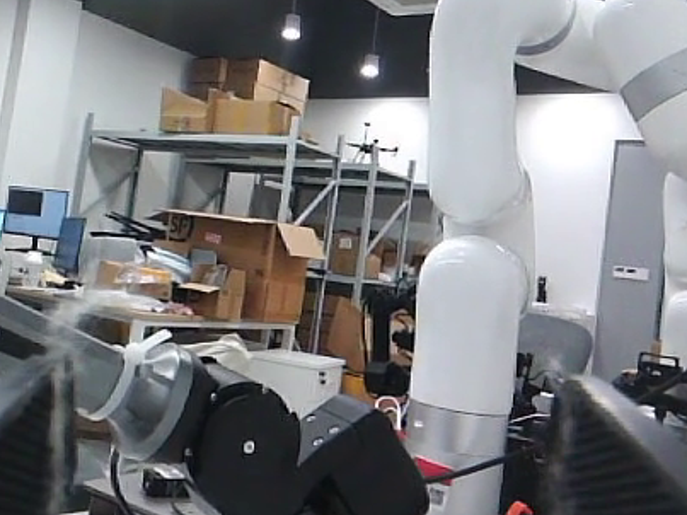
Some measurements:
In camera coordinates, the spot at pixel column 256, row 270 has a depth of 147.3 inches.
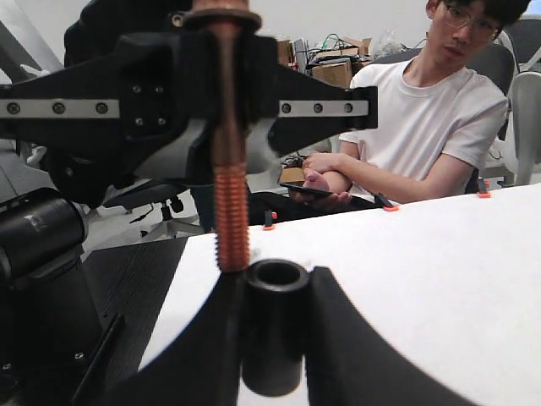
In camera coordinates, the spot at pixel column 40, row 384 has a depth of 15.0 inches.
